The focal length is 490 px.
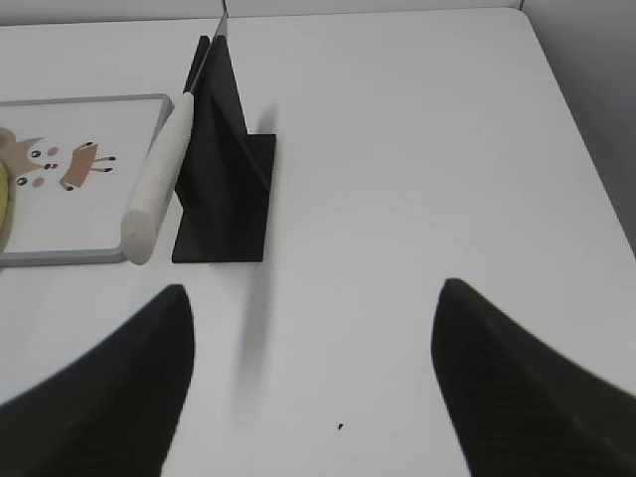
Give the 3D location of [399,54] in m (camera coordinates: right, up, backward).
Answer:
(0.096, 0.200, -0.589)

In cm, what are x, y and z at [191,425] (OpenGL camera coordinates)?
(-8.9, -14.1, -33.8)

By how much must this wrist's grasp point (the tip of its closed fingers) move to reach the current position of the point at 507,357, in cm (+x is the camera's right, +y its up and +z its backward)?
(3.3, 0.2, 3.7)

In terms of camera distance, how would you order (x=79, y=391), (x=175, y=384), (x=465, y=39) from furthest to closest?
(x=465, y=39) → (x=175, y=384) → (x=79, y=391)

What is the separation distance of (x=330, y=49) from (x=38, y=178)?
0.36m

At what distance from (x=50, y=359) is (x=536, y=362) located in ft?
1.27

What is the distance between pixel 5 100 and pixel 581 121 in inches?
28.43

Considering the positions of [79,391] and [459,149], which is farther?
[459,149]

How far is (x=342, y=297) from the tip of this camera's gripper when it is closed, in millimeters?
273

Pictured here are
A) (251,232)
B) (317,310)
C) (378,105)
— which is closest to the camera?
(317,310)

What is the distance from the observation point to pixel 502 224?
427 mm

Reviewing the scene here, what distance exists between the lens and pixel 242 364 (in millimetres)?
363

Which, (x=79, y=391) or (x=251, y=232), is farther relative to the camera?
(x=251, y=232)

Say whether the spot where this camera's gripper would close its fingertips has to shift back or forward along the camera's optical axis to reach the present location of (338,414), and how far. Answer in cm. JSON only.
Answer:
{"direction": "forward", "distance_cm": 21.6}

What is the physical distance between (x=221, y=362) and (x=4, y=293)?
20.1 cm

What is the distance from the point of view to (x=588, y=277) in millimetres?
391

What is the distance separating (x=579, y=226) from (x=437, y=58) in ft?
0.87

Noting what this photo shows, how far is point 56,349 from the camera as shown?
0.38 m

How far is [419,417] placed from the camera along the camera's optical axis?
33.3 cm

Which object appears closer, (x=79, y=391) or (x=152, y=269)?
(x=79, y=391)

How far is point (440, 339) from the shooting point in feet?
0.38

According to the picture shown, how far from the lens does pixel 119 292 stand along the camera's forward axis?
0.41 m

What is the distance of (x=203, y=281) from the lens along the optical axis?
408 mm

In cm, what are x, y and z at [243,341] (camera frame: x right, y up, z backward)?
(-5.8, -9.3, -37.4)

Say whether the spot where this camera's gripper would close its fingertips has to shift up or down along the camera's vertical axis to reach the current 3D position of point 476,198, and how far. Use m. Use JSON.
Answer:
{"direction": "up", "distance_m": 0.046}

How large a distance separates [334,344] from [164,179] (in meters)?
0.18

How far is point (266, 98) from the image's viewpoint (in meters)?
0.55
